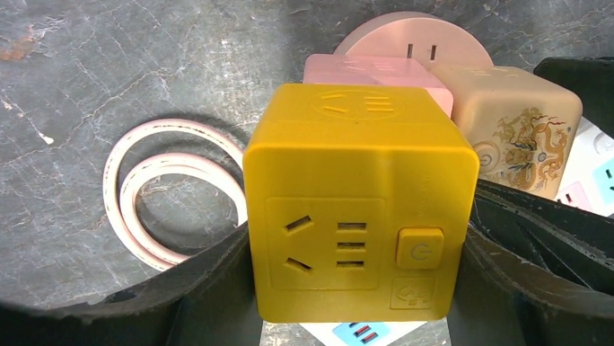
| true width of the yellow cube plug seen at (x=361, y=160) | 5.8 centimetres |
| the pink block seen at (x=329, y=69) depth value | 17.2 centimetres |
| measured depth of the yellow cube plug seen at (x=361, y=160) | 9.4 centimetres |
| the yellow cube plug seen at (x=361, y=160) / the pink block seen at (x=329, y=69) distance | 9.0 centimetres |
